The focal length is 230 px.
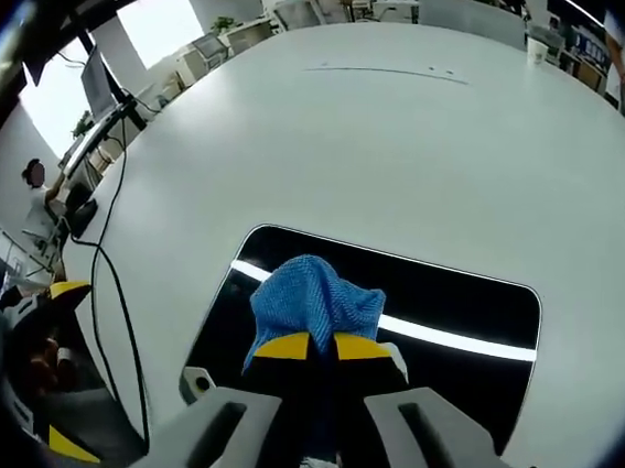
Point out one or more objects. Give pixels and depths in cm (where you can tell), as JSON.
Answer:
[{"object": "bunched blue cleaning cloth", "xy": [313, 300], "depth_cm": 10.9}, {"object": "rectangular mirror", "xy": [462, 300]}]

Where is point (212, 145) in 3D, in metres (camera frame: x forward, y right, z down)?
(0.294, -0.144, -0.127)

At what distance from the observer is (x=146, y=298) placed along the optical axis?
0.603 feet

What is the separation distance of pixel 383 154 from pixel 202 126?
1.053 feet

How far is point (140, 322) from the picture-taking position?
171 millimetres

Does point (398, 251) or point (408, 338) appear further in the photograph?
point (398, 251)

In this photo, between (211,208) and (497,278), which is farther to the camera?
(211,208)

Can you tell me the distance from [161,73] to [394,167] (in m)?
4.699

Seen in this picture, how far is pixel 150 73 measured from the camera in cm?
257.7

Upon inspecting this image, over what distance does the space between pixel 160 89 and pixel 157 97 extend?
0.527 feet

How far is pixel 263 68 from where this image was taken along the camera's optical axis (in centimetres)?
45.8

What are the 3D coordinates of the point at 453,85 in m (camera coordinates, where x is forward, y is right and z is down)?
(0.266, 0.231, -0.239)

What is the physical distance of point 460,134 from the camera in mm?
201

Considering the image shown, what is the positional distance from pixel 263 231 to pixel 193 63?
4.077 meters

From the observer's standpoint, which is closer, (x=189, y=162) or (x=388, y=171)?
(x=388, y=171)

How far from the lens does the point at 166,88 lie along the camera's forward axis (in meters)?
2.967

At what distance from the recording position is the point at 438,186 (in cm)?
17.4

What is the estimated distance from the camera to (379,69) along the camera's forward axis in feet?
1.071
